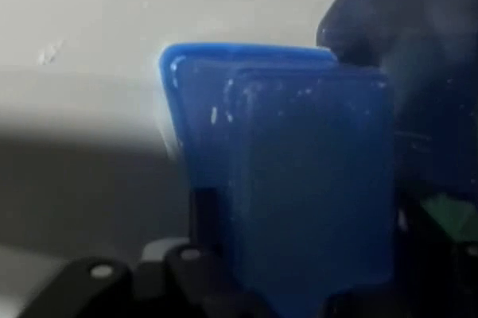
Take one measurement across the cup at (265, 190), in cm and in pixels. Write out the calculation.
True size ≈ 5.4 cm
Edges: (192, 192), (394, 188)
Size in pixels = sqrt((394 - 192)^2 + (192 - 188)^2) = 202 px
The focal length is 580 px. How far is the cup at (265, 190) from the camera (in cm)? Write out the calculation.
Depth = focal length * true size / size in pixels = 580 * 5.4 / 202 = 15.5 cm
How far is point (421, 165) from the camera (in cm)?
19.4
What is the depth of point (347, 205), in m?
0.15
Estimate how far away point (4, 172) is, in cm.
15.0
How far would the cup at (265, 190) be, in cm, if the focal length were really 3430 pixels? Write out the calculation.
Depth = focal length * true size / size in pixels = 3430 * 5.4 / 202 = 91.7 cm
